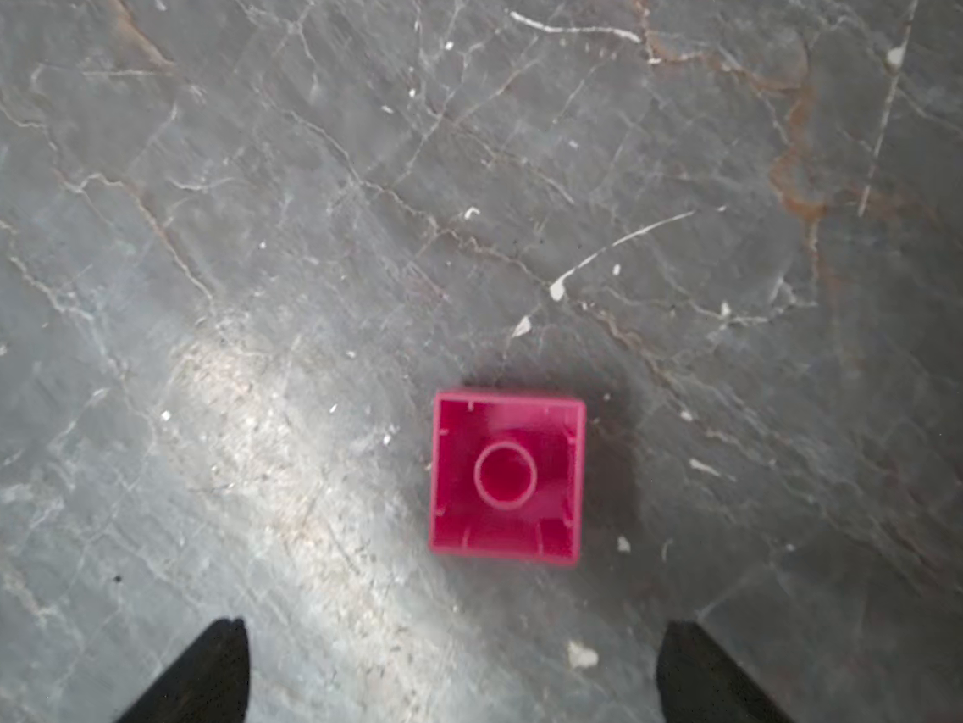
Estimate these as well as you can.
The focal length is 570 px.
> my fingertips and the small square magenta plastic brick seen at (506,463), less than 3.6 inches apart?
yes
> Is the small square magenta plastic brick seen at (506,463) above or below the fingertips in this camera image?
above
